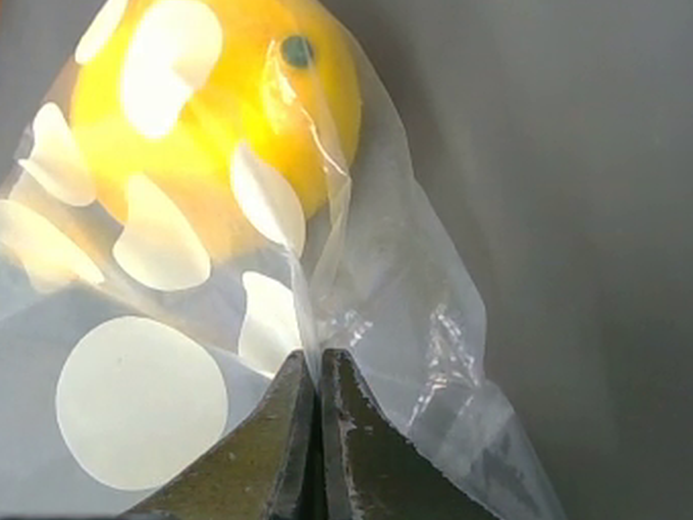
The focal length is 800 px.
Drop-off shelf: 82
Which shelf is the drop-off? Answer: The drop-off is shelf 82.
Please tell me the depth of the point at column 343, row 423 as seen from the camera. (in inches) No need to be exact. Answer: About 4 inches.
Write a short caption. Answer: A gripper pinches a clear, white-dotted bag near a round yellow object.
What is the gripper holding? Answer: A clear plastic bag with white dots
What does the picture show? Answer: A gripper's two dark, worn jaws pinch a clear plastic bag with white dots, with a round yellow object that looks like a fruit at the top, against a grey surface.
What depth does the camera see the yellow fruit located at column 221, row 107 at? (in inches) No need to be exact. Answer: About 6 inches.
